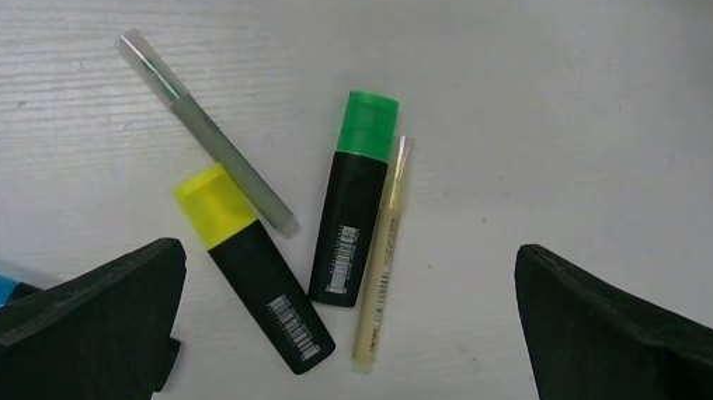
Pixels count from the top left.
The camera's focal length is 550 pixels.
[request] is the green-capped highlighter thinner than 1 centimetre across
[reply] nope
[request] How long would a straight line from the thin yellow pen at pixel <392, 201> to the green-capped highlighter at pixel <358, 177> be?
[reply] approx. 2.3 centimetres
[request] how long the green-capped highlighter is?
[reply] approx. 10.3 centimetres
